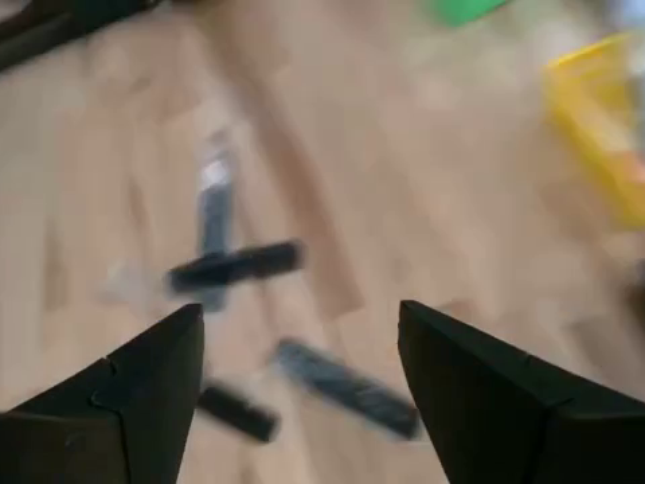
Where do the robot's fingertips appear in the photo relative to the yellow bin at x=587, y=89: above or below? below
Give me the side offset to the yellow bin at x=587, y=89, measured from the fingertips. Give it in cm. right 27
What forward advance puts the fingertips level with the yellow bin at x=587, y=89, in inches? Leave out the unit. 12
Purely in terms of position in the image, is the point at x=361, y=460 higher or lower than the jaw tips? lower
